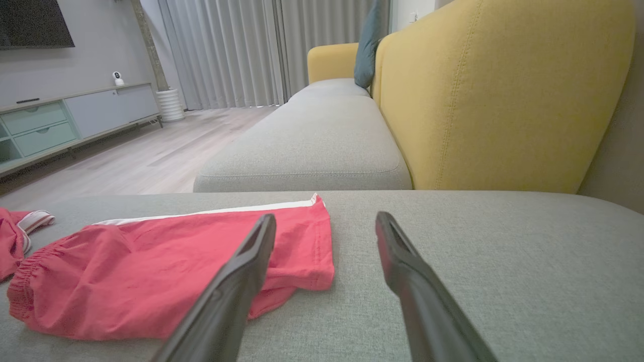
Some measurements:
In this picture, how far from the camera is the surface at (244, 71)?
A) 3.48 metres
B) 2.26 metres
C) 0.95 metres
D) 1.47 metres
A

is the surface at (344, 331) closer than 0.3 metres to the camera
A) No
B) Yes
B

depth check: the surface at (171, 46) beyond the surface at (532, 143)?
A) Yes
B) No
A

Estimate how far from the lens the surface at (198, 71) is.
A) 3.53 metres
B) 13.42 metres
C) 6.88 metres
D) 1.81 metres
A

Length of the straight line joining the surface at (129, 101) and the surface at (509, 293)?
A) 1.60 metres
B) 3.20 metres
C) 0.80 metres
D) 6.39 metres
B

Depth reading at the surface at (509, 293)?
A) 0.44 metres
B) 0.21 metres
B

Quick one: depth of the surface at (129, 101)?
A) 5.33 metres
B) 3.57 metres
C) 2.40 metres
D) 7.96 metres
C

